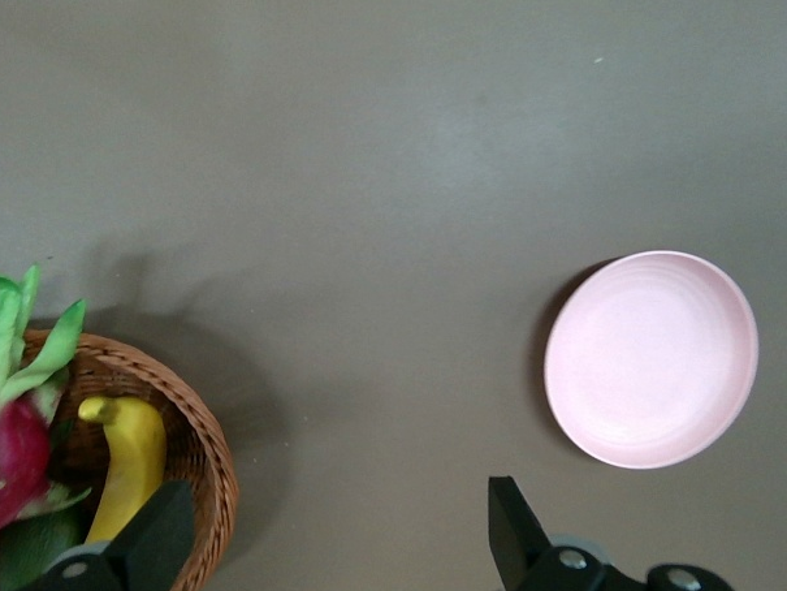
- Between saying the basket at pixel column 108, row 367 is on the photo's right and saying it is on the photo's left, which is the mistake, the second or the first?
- the first
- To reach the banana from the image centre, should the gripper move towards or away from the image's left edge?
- towards
